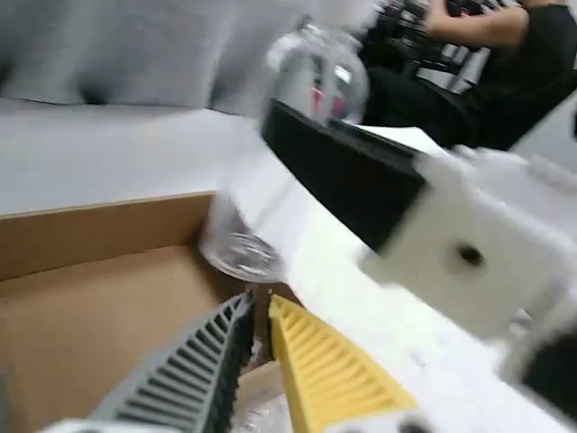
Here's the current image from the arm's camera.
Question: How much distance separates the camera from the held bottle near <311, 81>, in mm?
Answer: Around 162 mm.

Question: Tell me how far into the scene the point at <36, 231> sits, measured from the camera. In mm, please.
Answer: Around 268 mm.

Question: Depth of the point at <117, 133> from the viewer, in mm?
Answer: Around 468 mm.

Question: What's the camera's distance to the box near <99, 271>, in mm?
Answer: Around 311 mm.

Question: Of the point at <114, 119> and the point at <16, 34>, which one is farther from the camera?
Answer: The point at <114, 119>.

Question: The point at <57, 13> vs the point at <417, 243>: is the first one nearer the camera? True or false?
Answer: False.

